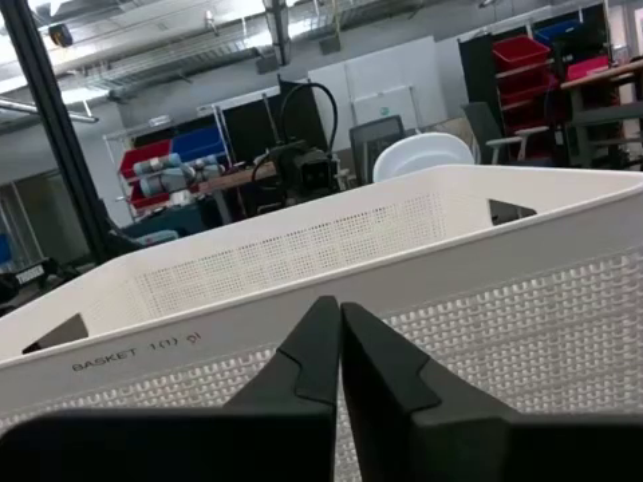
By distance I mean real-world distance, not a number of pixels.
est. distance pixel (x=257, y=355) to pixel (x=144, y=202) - 290 centimeters
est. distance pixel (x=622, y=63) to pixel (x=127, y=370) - 456 centimeters
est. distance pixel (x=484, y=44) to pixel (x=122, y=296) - 499 centimeters
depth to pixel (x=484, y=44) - 457 centimeters
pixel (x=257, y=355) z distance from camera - 18 centimeters
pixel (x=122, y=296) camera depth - 45 centimeters
